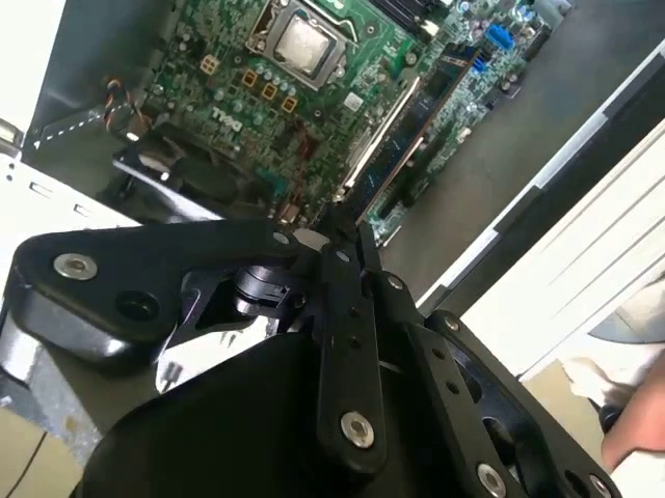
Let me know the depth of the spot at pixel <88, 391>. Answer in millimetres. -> 61
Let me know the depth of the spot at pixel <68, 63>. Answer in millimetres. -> 209
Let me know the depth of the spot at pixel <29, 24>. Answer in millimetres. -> 185
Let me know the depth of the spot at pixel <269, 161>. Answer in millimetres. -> 366
